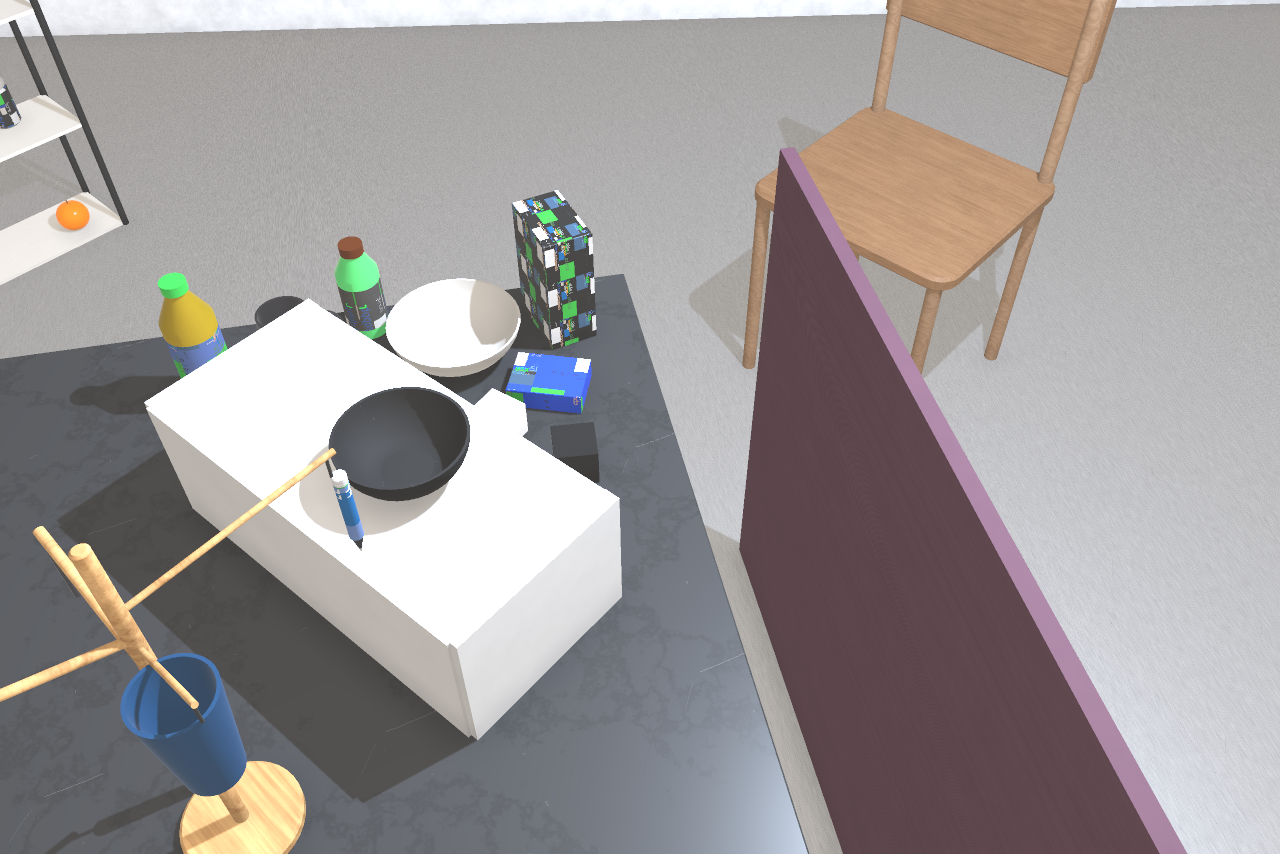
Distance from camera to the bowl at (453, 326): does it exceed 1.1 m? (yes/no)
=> yes
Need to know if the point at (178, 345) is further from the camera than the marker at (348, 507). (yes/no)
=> yes
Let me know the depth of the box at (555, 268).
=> approx. 1.34 m
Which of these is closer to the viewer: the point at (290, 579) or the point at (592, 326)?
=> the point at (290, 579)
